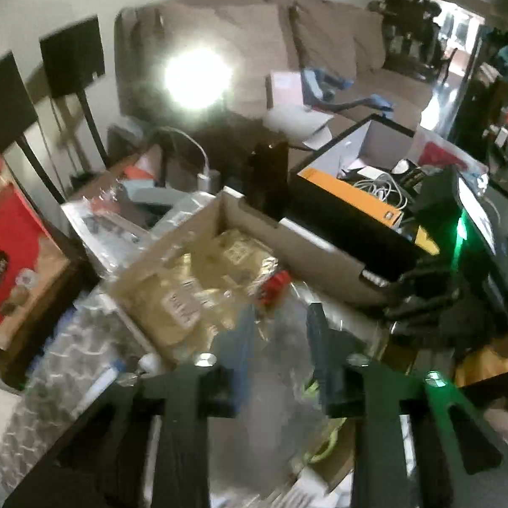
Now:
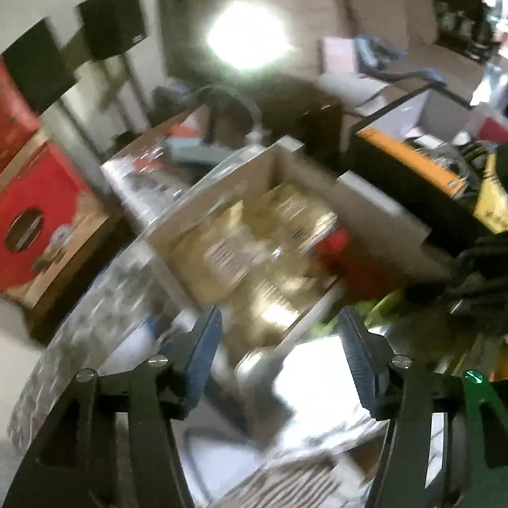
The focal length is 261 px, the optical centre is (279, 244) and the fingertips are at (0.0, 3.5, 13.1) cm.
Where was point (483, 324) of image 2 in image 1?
[422, 342]
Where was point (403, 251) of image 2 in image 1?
[342, 283]
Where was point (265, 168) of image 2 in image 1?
[213, 216]
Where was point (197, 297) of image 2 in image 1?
[156, 341]
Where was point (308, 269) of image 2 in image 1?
[257, 309]
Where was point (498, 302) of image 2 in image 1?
[431, 320]
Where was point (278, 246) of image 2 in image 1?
[227, 289]
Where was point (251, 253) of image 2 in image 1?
[204, 297]
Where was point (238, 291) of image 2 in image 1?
[193, 333]
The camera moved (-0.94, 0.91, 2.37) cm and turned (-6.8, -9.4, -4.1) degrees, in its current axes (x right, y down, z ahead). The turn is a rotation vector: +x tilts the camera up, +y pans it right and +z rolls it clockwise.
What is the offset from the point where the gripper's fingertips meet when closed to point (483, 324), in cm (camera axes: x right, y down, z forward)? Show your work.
Match in image 1: (422, 342)
Lens distortion: too large to triangulate
Depth by eye ≈ 12.1 cm
Right of the camera ≈ 12.9 cm
Down from the camera ≈ 5.1 cm
From the fingertips = (right, down, depth) − fingertips = (12.9, 5.1, 12.1) − (0.0, 3.5, 13.1) = (12.9, 1.6, -1.0) cm
Between the fingers? no
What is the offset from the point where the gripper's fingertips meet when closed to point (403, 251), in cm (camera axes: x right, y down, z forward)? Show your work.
Match in image 1: (342, 283)
Lens distortion: too large to triangulate
Depth by eye ≈ 21.7 cm
Right of the camera ≈ 11.2 cm
Down from the camera ≈ 0.6 cm
From the fingertips = (right, down, depth) − fingertips = (11.2, 0.6, 21.7) − (0.0, 3.5, 13.1) = (11.2, -2.9, 8.6) cm
Between the fingers? no
